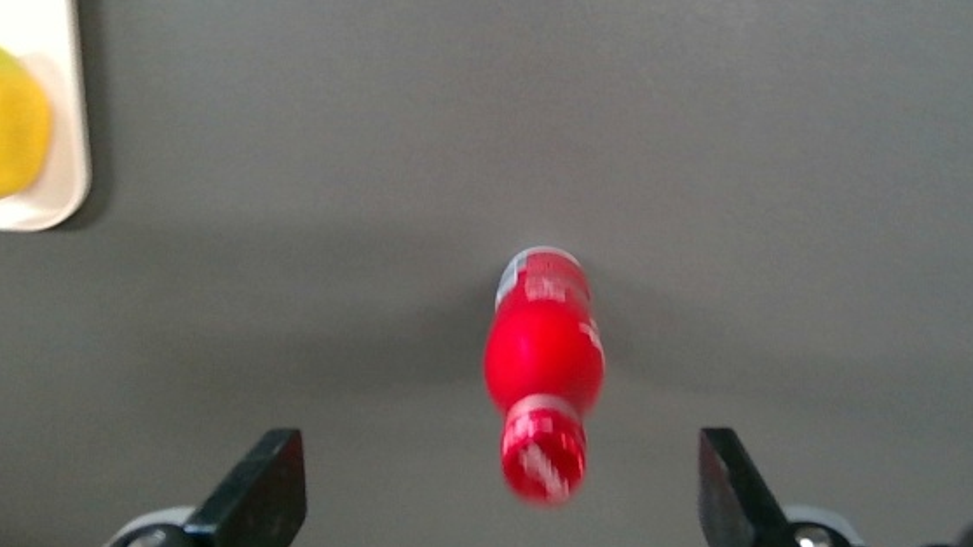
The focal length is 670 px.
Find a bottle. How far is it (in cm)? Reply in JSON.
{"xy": [546, 364], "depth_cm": 24.5}
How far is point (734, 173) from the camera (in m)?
0.375
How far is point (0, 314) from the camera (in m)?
0.389
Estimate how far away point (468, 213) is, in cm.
37.8
